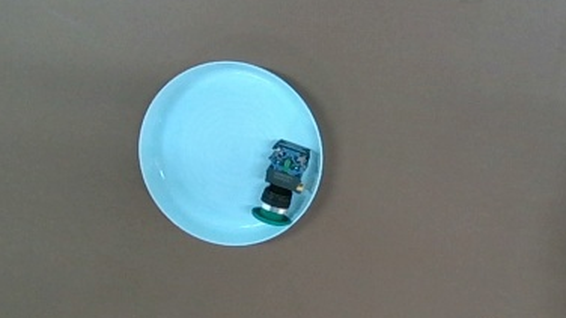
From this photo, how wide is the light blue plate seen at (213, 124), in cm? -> 18.5 cm
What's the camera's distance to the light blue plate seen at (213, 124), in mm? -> 588 mm
